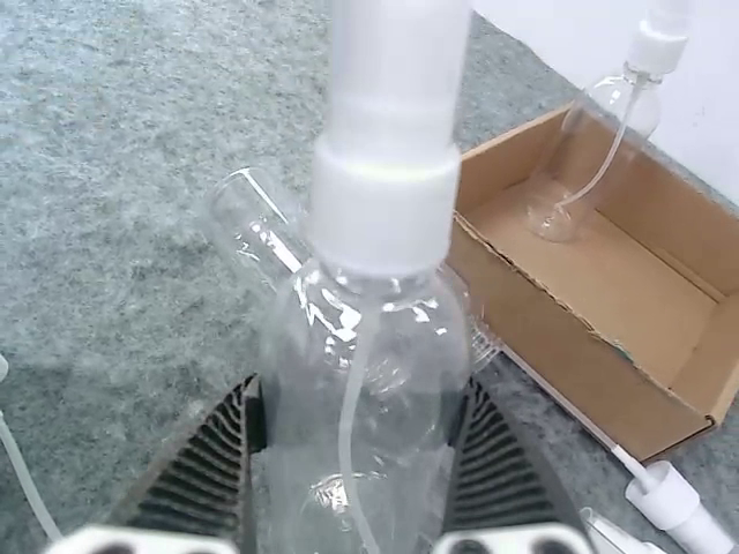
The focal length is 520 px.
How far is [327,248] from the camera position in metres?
0.083

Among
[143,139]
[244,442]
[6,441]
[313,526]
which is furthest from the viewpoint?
[143,139]

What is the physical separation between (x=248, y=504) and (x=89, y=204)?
0.213m

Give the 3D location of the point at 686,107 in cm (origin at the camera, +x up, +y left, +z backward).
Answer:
(13.2, -23.9, -40.8)

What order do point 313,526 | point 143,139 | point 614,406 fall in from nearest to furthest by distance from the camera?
point 313,526
point 614,406
point 143,139

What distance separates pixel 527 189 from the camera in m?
0.344

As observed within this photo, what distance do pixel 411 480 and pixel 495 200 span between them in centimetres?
23.9

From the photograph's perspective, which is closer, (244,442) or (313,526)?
(244,442)

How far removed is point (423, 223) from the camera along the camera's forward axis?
78mm

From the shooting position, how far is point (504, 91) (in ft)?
1.386

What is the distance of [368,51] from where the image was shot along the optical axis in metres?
0.065

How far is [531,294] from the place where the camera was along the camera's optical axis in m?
0.229

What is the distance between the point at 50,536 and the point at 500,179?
275mm

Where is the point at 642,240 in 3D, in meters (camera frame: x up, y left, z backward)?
(0.024, -0.169, -0.338)

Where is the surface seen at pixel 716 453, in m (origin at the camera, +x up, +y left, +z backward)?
(-0.087, -0.166, -0.258)

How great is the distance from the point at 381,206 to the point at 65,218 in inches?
8.80

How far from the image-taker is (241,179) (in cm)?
28.5

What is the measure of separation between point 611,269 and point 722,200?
166 millimetres

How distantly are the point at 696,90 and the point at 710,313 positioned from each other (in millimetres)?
189

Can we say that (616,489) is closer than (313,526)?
No

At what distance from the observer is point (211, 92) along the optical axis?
0.325 metres

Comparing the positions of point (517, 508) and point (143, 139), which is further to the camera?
point (143, 139)

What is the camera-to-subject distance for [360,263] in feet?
0.267
